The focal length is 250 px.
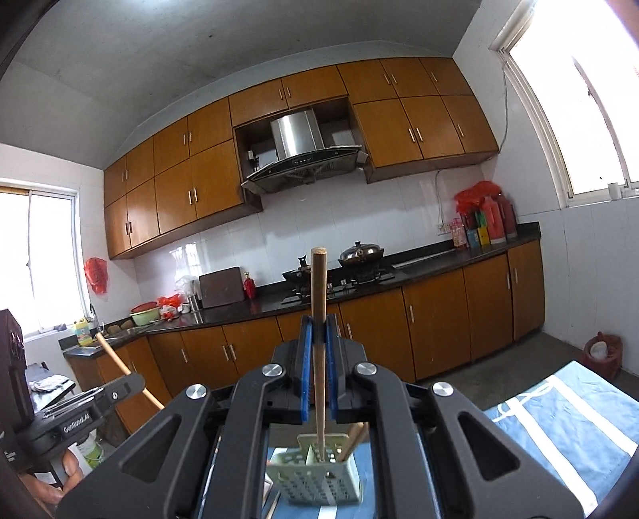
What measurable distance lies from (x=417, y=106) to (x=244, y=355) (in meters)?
2.17

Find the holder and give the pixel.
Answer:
(315, 479)

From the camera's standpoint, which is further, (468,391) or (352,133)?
(352,133)

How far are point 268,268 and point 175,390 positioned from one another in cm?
132.9

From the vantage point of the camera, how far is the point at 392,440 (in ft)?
0.16

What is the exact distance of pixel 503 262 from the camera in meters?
1.29

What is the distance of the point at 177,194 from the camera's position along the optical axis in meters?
1.69

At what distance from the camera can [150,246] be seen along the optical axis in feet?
6.34

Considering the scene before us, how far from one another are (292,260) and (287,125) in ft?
3.52

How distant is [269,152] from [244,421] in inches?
86.43

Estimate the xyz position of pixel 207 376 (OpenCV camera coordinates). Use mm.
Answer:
(-809, 850, 1508)

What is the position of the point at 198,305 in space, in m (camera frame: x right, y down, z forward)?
(-1.091, 0.417, 2.019)

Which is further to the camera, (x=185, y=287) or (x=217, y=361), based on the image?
(x=185, y=287)

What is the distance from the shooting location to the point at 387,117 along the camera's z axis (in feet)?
5.01

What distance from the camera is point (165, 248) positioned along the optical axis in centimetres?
213.1

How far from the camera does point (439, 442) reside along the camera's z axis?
49mm

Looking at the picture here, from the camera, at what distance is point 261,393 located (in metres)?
0.07

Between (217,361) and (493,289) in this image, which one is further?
(217,361)
